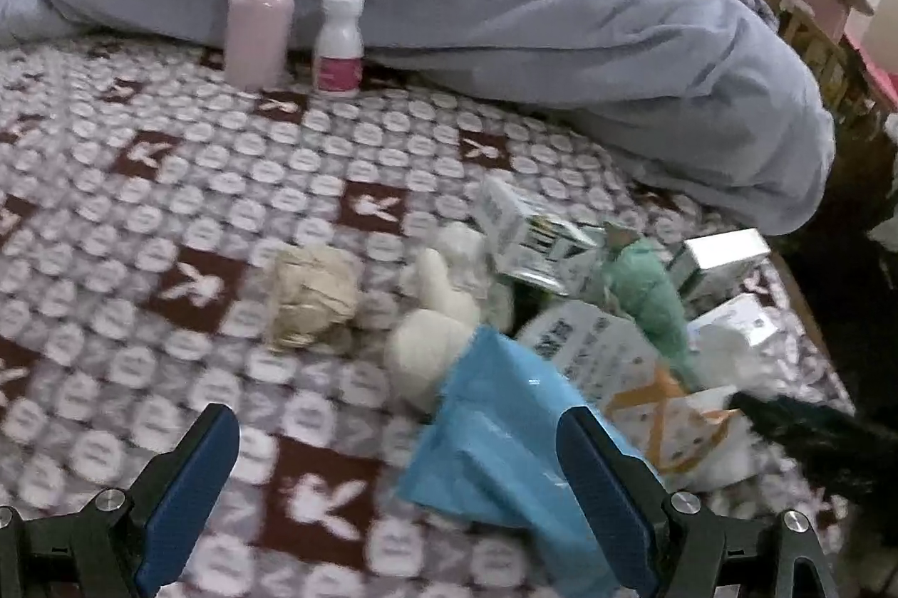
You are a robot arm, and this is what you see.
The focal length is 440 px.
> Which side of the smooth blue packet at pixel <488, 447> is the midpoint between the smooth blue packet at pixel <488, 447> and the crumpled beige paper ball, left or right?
left
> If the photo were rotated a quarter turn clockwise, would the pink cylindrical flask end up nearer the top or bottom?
top
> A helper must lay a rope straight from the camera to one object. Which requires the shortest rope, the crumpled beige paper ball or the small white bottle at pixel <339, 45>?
the crumpled beige paper ball
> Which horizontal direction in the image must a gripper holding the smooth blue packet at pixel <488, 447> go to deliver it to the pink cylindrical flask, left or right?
left
